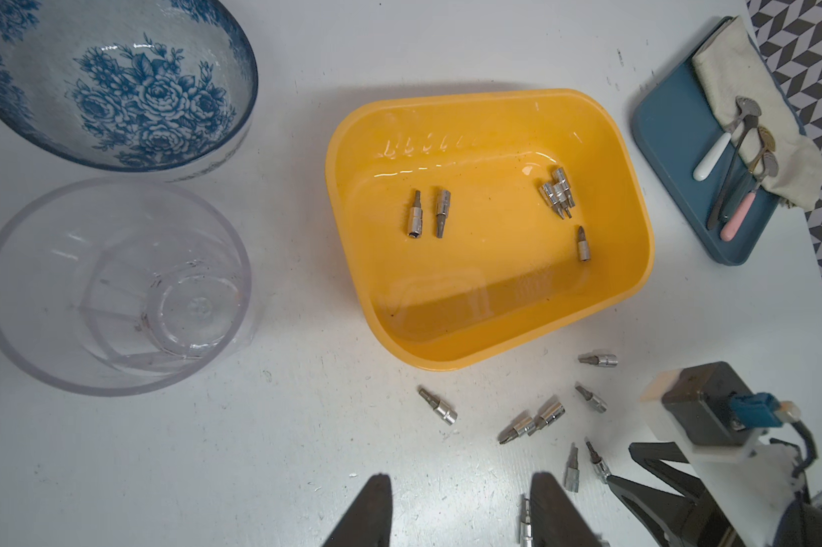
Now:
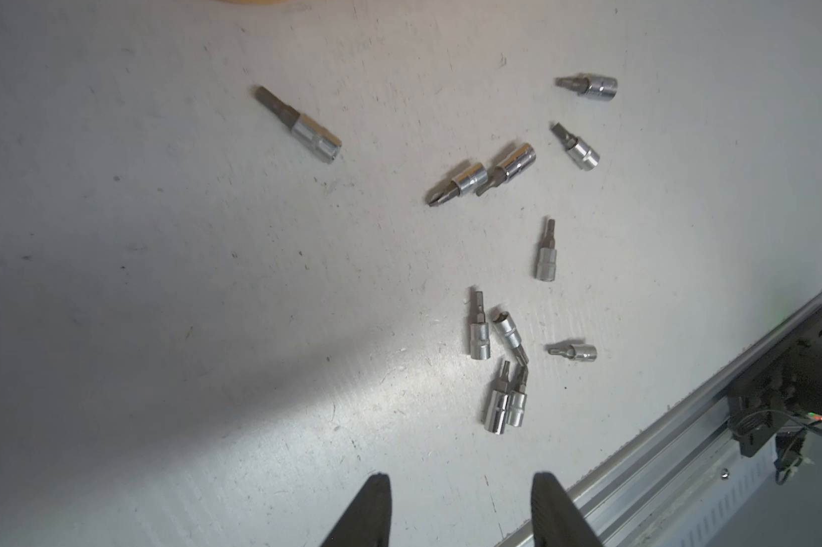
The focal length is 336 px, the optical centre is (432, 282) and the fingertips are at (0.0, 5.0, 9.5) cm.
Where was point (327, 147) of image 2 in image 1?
[451, 416]
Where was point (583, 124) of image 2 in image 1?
[596, 383]
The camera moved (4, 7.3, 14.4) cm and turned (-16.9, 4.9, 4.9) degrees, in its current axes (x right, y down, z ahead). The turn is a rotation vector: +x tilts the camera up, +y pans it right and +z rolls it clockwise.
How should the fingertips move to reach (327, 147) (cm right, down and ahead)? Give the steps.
Same point in image 1: (451, 416)
Lens distortion: small, but non-square pixels can throw off triangulation
Depth ≈ 14.6 cm
Right of the camera ≈ -4.6 cm
Down from the camera ≈ -5.5 cm
Offset = (right, down, depth) - fingertips = (-4.6, -5.5, 14.6) - (0.0, 5.0, 9.5) = (-4.6, -10.5, 5.1) cm
Between the fingers? no
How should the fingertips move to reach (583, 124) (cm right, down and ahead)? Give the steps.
Same point in image 1: (596, 383)
Lens distortion: small, but non-square pixels can throw off triangulation
Depth ≈ 22.0 cm
Right of the camera ≈ 9.9 cm
Down from the camera ≈ -9.7 cm
Offset = (right, down, depth) - fingertips = (9.9, -9.7, 22.0) - (0.0, 5.0, 9.5) = (9.9, -14.7, 12.5) cm
Between the fingers? no
